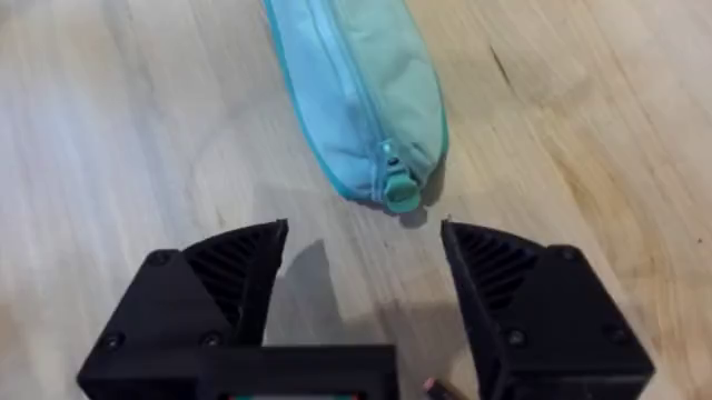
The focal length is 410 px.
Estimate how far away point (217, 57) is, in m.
0.300
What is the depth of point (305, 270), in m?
0.260
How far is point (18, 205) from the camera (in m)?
0.298
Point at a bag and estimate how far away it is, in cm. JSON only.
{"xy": [352, 53], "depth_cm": 18.7}
